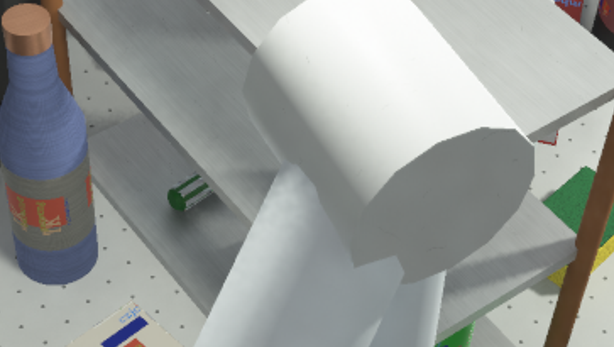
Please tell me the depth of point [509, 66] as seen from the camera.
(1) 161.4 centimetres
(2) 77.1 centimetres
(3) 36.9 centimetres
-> (2)
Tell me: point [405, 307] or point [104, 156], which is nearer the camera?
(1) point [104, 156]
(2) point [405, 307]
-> (2)
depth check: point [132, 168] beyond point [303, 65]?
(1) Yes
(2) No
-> (1)
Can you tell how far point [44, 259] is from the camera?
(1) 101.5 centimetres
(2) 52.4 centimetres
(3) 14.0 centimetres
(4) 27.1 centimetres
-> (1)
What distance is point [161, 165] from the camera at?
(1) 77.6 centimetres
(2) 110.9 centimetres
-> (2)
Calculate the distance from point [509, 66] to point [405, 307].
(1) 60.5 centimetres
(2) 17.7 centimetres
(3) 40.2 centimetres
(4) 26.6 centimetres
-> (4)
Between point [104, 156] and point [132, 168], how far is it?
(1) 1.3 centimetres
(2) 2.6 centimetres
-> (2)
